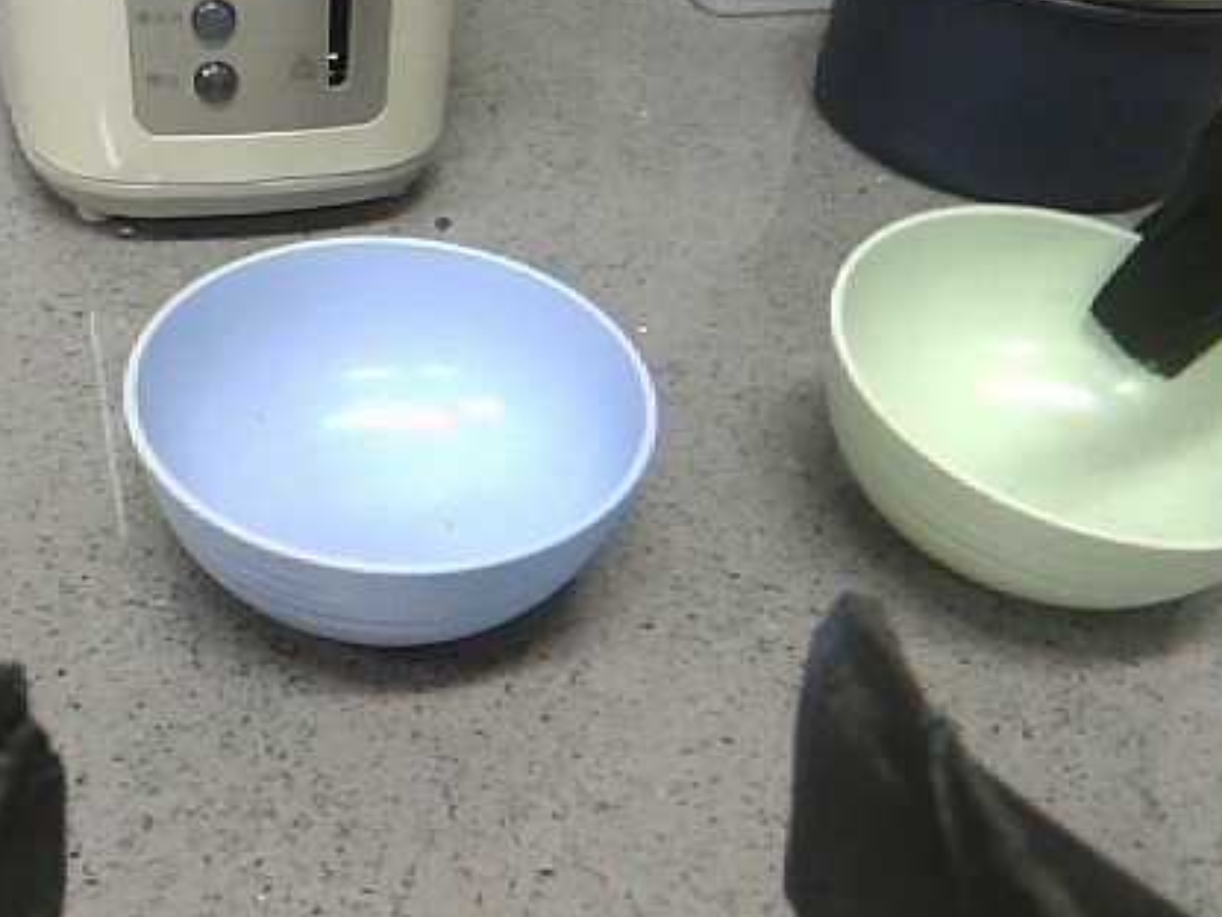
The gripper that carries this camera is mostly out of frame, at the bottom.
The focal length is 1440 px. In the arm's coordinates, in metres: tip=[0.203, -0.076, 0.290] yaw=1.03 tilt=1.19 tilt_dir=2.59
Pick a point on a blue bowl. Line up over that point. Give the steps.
Blue bowl: pixel (395, 433)
Spot straight below the gripper: below the picture
Offset right in the picture ≈ -0.008 m
Offset up in the picture ≈ 0.248 m
Picture right, in the arm's axes = (cos(yaw), sin(yaw)) = (cos(1.03), sin(1.03)) = (0.515, 0.857)
Picture up, in the arm's axes = (-sin(yaw), cos(yaw)) = (-0.857, 0.515)
Move = offset right × picture right + offset up × picture up = -0.008 × (0.515, 0.857) + 0.248 × (-0.857, 0.515) = (-0.217, 0.121) m
Goal = tip + move = (0.203, -0.076) + (-0.217, 0.121) = (-0.014, 0.045) m
Distance to move = √((-0.217)² + 0.121²) = 0.248 m
Lined up to begin with (within 0.02 m)? 0.248 ≥ 0.02, so no
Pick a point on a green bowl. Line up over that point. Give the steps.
Green bowl: pixel (1067, 477)
Spot straight below the gripper: below the picture
Offset right in the picture ≈ 0.192 m
Offset up in the picture ≈ 0.254 m
Picture right, in the arm's axes = (cos(yaw), sin(yaw)) = (cos(1.03), sin(1.03)) = (0.515, 0.857)
Picture up, in the arm's axes = (-sin(yaw), cos(yaw)) = (-0.857, 0.515)
Move = offset right × picture right + offset up × picture up = 0.192 × (0.515, 0.857) + 0.254 × (-0.857, 0.515) = (-0.119, 0.295) m
Goal = tip + move = (0.203, -0.076) + (-0.119, 0.295) = (0.084, 0.219) m
Distance to move = √((-0.119)² + 0.295²) = 0.318 m
Lined up to begin with (within 0.02 m)? 0.318 ≥ 0.02, so no
